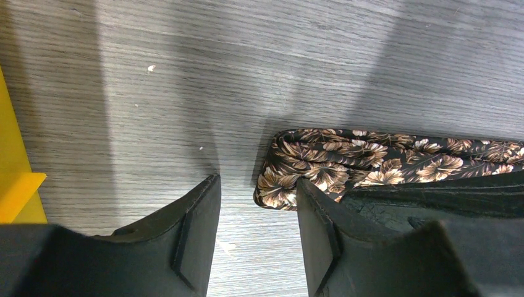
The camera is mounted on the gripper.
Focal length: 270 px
I need to know whether the yellow bin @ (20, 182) is less than 0.05 m from the hand's fingertips. (Y/N)
N
